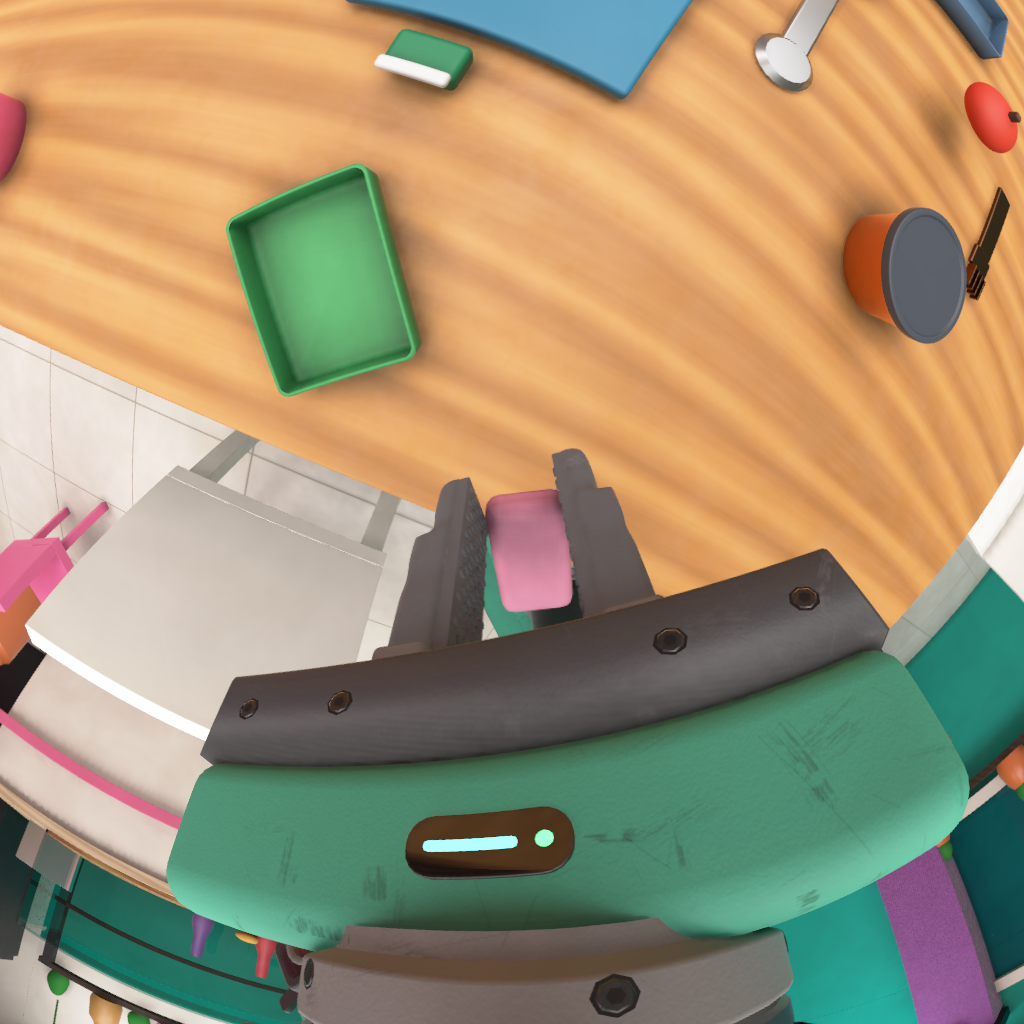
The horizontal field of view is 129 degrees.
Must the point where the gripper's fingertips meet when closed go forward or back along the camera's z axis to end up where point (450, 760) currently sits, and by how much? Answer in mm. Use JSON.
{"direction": "back", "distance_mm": 100}

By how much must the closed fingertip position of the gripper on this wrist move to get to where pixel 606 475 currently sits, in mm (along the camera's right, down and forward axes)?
(71, -21, 195)

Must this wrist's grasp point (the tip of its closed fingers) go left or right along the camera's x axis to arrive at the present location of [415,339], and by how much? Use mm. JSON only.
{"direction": "left", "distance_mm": 62}

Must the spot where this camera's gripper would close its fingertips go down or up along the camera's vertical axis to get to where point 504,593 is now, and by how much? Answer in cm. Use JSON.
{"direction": "down", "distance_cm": 3.8}

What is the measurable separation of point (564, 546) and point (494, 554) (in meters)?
0.025

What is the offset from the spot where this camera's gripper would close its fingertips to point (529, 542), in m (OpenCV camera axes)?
(0.004, 0.018, 0.002)

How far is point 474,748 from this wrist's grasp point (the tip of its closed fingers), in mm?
108

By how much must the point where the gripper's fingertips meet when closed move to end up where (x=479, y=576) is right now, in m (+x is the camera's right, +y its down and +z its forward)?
(-0.011, 0.026, -0.026)

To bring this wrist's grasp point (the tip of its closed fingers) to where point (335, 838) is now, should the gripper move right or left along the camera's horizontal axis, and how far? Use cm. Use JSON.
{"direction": "left", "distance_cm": 2.4}

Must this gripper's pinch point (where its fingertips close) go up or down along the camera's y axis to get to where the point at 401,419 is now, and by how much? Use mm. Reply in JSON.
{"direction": "up", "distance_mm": 59}

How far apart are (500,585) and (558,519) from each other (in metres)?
0.036

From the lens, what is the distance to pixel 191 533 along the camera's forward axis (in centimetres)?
59.1

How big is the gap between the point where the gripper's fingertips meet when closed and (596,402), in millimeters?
187

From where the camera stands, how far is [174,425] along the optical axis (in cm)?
106.7

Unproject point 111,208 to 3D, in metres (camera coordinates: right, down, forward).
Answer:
(-0.315, -0.239, 0.200)

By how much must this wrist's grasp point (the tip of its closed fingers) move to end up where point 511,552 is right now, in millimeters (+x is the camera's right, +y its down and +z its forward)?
(-2, 21, 5)

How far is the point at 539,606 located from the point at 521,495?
0.046m

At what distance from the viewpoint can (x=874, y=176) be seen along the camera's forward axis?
20.8 cm

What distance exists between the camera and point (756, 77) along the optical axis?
0.180m

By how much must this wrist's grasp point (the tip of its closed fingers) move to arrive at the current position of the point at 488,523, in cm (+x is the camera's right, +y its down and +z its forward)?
(-1.0, 1.1, 0.0)
